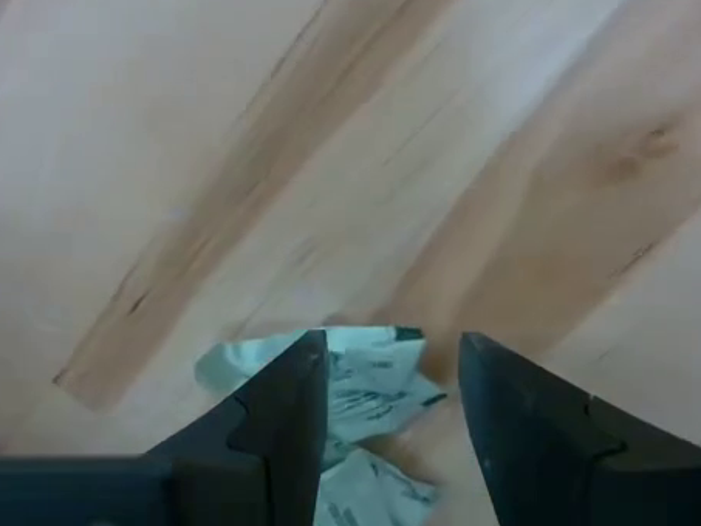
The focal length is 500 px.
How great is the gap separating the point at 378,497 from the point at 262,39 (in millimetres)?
112

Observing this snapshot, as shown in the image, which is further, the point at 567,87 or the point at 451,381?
the point at 451,381

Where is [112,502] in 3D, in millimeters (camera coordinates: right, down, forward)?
(-17, 17, 35)

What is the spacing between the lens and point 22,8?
10.4 centimetres

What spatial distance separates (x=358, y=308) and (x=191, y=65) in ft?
0.21

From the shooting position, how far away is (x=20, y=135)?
4.45 inches

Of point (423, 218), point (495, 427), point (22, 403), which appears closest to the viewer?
point (495, 427)

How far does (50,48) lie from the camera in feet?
0.35

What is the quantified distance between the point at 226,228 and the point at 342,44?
4.7 cm

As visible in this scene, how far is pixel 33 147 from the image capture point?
114mm

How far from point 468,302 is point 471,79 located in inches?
1.88

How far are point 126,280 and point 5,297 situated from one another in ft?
0.11

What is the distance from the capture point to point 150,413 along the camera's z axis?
13.4 cm

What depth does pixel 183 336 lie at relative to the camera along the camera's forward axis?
0.12 m

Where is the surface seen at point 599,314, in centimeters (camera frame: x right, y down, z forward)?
(5.6, 1.2, 11.1)

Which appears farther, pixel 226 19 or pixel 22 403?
pixel 22 403

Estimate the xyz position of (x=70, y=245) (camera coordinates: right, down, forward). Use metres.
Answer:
(-0.068, -0.004, 0.121)

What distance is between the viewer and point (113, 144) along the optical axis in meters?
0.11

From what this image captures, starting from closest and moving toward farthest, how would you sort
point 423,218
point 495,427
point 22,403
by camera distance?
point 495,427
point 423,218
point 22,403

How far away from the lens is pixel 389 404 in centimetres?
12.1

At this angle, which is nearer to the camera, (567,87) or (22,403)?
(567,87)

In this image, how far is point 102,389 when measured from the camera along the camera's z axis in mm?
133

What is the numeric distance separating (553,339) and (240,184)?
0.08m
